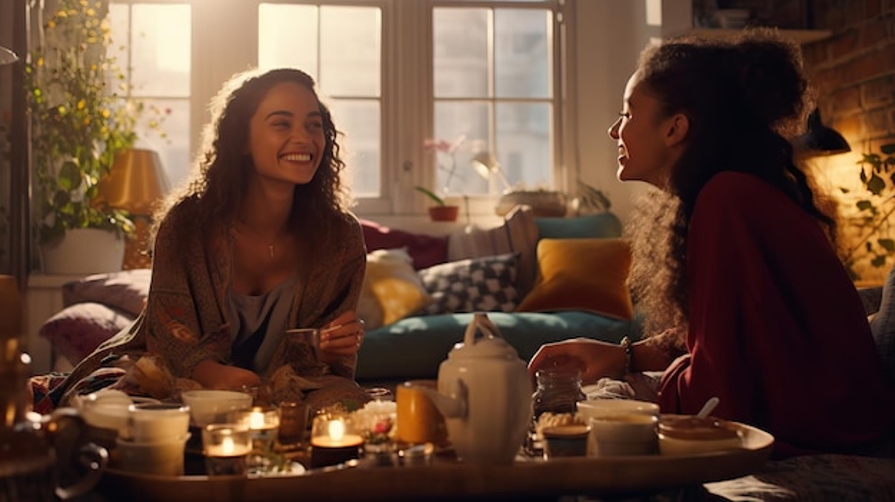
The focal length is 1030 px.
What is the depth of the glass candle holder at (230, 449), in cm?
124.4
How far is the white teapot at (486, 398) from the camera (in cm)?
126.5
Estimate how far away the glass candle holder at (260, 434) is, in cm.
134.7
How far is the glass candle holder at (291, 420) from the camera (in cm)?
151.0
